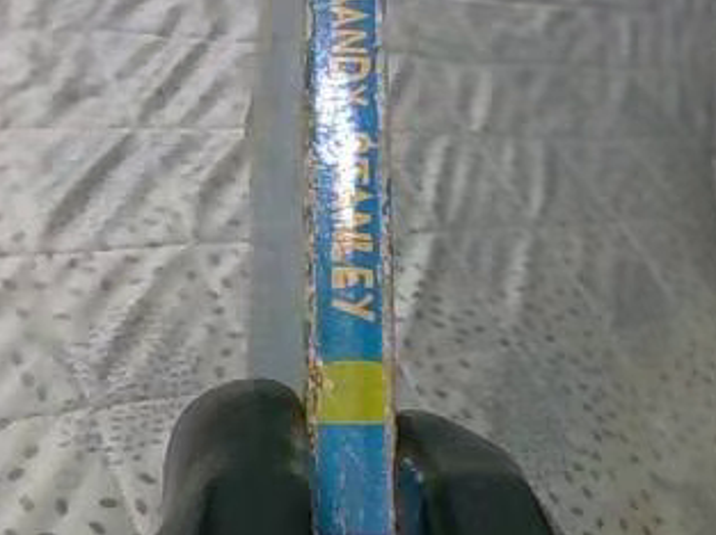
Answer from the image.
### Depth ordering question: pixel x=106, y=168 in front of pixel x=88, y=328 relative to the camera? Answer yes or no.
no

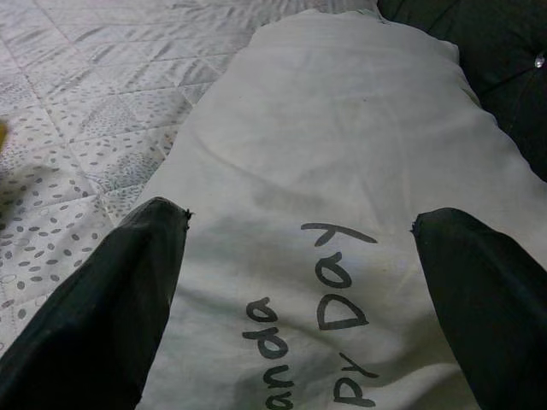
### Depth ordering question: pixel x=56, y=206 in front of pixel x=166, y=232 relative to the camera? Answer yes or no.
no

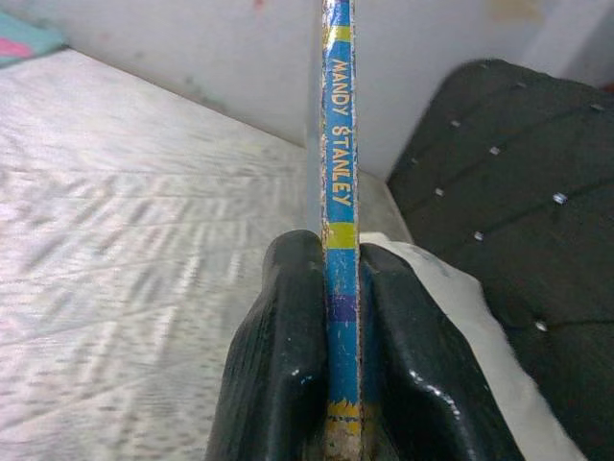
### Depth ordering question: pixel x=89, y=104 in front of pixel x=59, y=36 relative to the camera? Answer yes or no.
yes

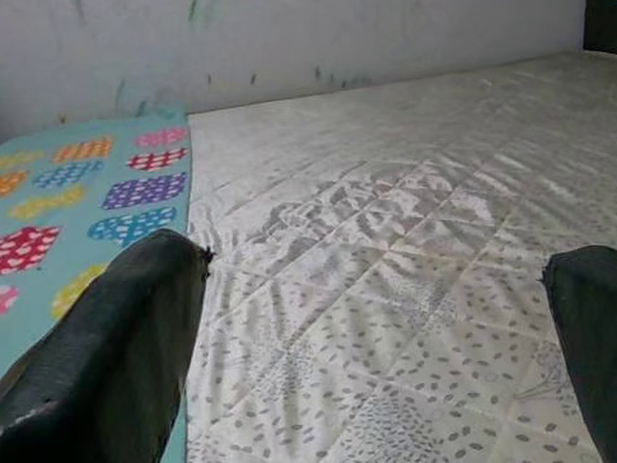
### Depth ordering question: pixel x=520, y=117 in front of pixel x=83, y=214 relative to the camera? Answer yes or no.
no

